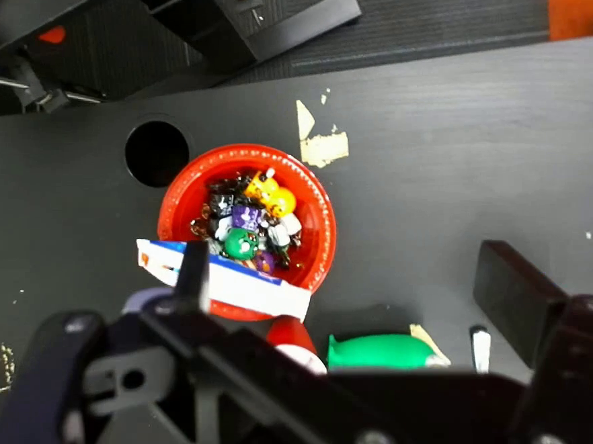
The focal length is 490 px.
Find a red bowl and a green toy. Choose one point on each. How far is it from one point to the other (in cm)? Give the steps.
Red bowl: at (246, 157), depth: about 47.6 cm
Green toy: at (377, 350), depth: about 49.2 cm
Gap across the image: about 23.2 cm
Depth gap = 49.2 - 47.6 = 1.6 cm
Total distance = sqrt(gap across the image^2 + depth gap^2) = sqrt(23.2^2 + 1.6^2) = 23.3 cm
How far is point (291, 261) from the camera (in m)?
0.511
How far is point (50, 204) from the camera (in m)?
0.563
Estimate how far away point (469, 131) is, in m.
0.503
